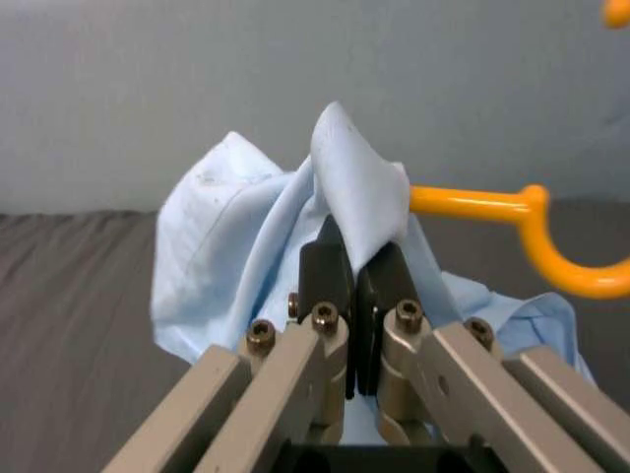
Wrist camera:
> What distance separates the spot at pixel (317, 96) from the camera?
About 0.539 metres.
